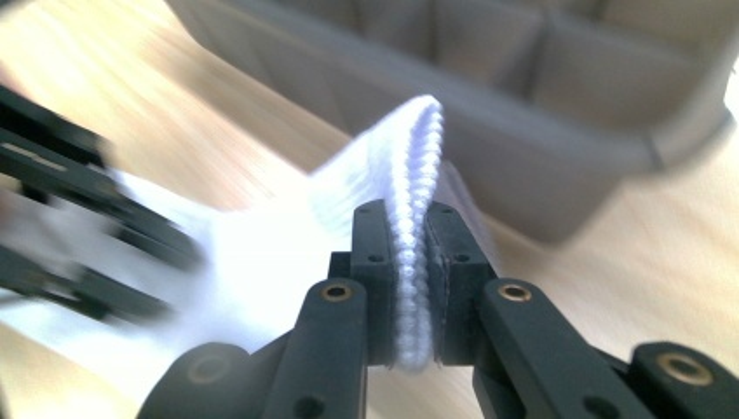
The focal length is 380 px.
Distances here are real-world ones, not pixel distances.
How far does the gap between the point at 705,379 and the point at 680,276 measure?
4.66 inches

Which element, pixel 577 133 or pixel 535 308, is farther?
pixel 577 133

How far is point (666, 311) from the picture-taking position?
0.454ft

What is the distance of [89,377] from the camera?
0.172 metres

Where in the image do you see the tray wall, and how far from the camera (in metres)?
[558,182], 0.113 metres

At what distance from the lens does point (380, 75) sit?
0.384 feet

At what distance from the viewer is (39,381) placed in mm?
177

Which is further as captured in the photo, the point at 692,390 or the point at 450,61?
the point at 450,61

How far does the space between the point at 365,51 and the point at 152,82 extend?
8.51 inches

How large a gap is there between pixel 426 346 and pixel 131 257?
0.572ft

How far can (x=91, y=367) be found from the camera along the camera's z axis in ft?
0.571

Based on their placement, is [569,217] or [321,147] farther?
[321,147]

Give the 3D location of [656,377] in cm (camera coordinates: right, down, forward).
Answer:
(3.9, 2.3, 5.1)

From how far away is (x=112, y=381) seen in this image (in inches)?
6.64

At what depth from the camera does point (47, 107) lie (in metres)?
0.282

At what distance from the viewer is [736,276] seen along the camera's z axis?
140mm

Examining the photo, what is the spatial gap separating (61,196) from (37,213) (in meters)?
0.085

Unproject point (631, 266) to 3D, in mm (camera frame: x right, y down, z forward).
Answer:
(104, 23, 149)
